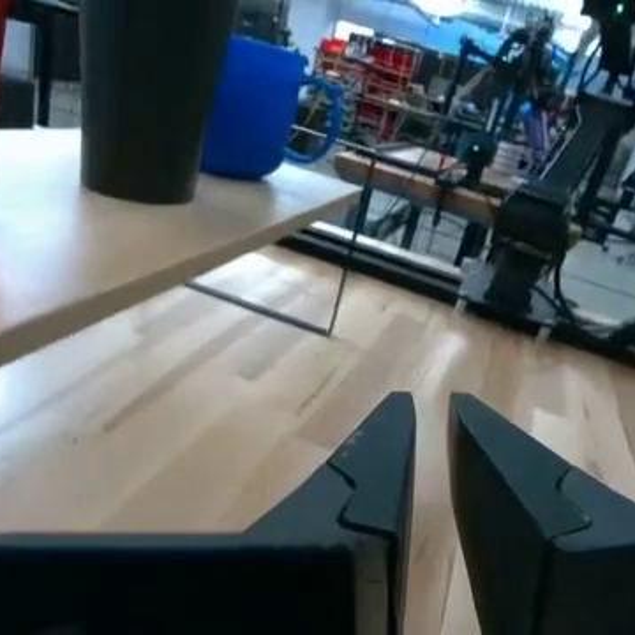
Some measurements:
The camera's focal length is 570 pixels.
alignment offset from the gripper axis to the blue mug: Left: 92mm, up: 82mm
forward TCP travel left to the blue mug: 312mm
